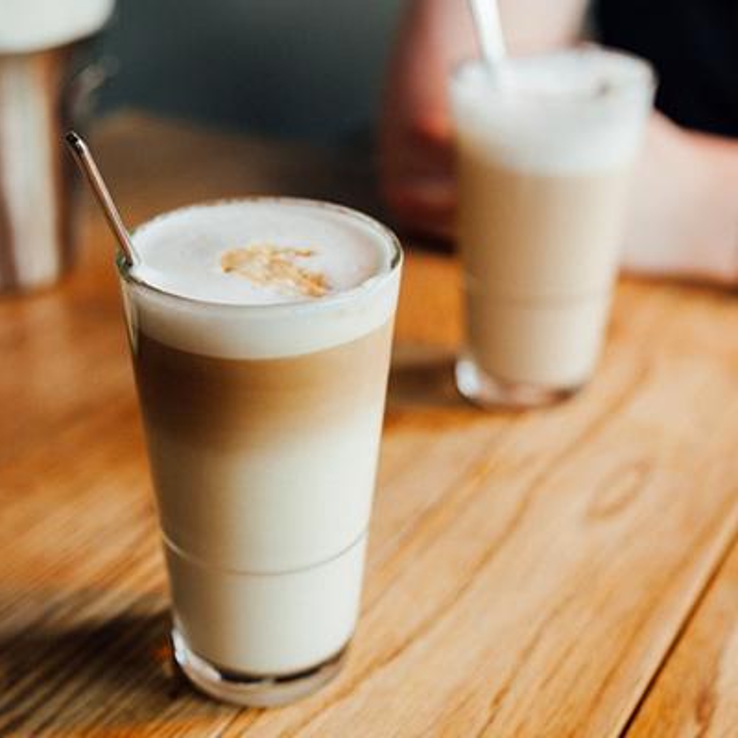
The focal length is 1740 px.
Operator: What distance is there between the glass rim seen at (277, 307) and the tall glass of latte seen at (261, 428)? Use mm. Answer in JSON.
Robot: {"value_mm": 43}
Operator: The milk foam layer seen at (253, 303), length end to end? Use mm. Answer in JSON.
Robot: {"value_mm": 80}
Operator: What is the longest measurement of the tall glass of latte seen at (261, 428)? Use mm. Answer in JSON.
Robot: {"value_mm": 156}
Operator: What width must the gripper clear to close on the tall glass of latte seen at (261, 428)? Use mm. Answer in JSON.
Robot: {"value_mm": 72}
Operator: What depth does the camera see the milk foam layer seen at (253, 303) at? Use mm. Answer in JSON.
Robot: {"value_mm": 512}
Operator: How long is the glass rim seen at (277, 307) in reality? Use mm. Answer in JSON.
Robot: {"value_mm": 89}
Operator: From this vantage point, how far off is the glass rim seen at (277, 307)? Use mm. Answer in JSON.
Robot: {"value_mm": 503}
